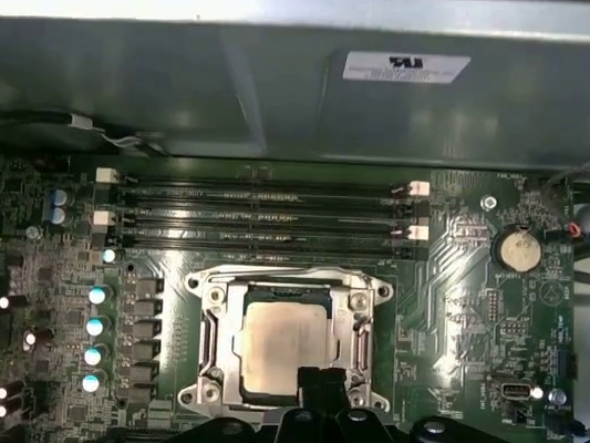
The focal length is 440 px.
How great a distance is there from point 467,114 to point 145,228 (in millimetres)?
154

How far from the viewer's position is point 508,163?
214 millimetres

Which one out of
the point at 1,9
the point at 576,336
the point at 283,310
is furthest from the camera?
the point at 576,336

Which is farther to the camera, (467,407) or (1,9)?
(467,407)

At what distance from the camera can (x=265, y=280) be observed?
0.706 feet

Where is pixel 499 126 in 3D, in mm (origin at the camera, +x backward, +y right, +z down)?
(-160, 75, -35)

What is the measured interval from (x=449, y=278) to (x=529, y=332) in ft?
0.16

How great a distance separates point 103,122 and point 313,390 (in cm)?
13.5

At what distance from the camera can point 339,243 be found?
21.8 cm

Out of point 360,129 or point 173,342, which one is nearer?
point 360,129

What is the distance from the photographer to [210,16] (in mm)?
73

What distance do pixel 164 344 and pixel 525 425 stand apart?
181mm

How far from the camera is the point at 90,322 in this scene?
207mm

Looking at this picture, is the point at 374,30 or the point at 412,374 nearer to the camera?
the point at 374,30

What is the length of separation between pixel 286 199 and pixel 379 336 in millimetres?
81

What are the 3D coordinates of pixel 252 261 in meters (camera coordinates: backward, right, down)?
(-0.218, -0.021, 0.020)

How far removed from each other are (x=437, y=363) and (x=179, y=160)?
0.535 ft

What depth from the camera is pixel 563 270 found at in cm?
22.0

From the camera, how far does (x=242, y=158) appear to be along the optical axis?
22.2 centimetres

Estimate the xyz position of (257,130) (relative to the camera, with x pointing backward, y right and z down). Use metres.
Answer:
(-0.180, -0.015, -0.037)

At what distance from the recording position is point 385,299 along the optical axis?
0.710 feet

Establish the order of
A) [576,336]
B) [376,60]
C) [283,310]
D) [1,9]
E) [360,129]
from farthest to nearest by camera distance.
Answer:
[576,336]
[283,310]
[360,129]
[376,60]
[1,9]

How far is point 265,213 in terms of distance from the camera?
218mm
